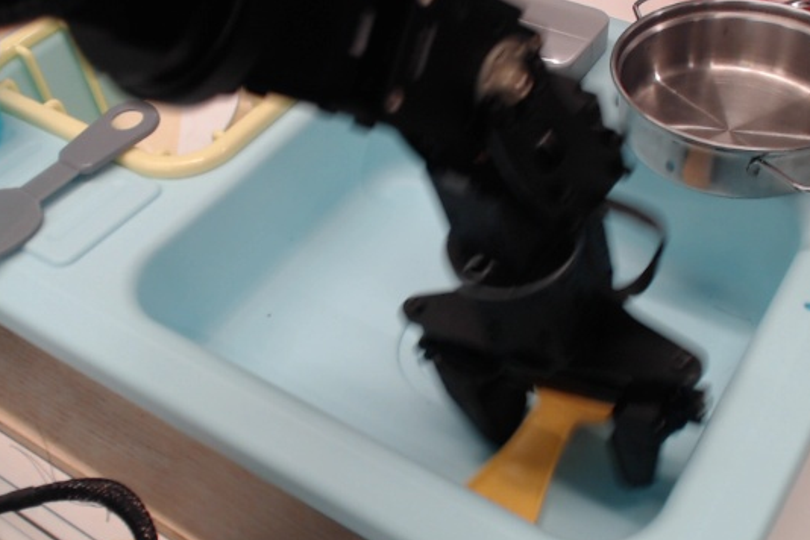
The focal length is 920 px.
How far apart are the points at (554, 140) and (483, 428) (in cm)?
14.6
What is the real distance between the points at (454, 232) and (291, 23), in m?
0.11
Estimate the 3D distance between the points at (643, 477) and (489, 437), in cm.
6.1
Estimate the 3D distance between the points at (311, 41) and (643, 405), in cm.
17.1
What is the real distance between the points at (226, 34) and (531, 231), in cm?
12.7
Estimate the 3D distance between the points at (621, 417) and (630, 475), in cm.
4.0
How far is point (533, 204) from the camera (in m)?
0.23
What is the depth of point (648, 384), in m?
0.29
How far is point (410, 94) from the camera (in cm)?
18.7
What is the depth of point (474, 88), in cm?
19.9
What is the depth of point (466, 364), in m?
0.32
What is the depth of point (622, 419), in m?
0.29
